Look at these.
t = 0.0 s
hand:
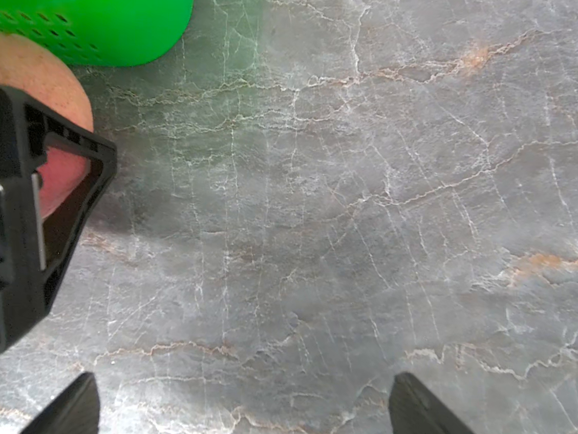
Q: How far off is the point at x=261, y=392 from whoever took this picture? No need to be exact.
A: Estimated at 16 cm.
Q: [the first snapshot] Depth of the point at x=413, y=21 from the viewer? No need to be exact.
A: Roughly 20 cm from the viewpoint.
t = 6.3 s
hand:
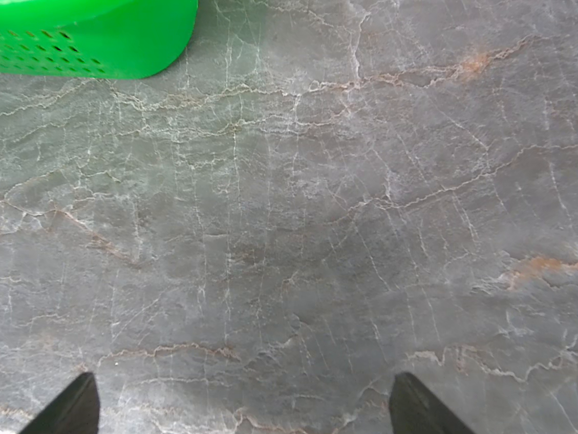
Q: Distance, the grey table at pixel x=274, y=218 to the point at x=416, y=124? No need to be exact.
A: I'd say 9 cm.
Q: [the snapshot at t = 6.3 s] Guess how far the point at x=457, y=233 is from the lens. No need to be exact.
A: It's roughly 18 cm from the lens.
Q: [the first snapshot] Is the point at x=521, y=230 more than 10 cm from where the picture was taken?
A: Yes
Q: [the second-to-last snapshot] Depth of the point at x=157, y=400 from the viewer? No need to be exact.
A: Somewhere near 15 cm.
